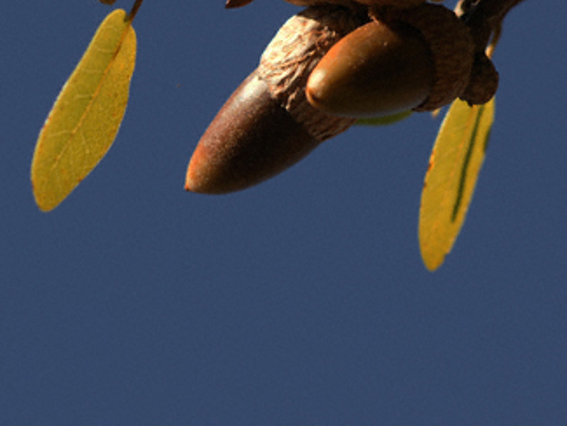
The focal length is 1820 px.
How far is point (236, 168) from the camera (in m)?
0.238
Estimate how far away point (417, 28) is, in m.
0.231
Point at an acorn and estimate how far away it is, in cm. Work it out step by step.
Pixel: (273, 109)
Opposite edges: (211, 194), (344, 7)
Size in pixels = √((344 - 211)² + (194 - 7)²) = 229 px
Real size ≈ 3.0 cm
Distance = focal length · real size / size in pixels = 1820 · 3.0 / 229 = 23.8 cm
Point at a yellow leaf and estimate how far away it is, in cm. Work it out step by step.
Pixel: (86, 112)
Opposite edges: (42, 210), (126, 16)
Size in pixels = √((126 - 42)² + (210 - 16)²) = 211 px
Real size ≈ 2.7 cm
Distance = focal length · real size / size in pixels = 1820 · 2.7 / 211 = 23.3 cm
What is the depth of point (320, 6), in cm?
24.0
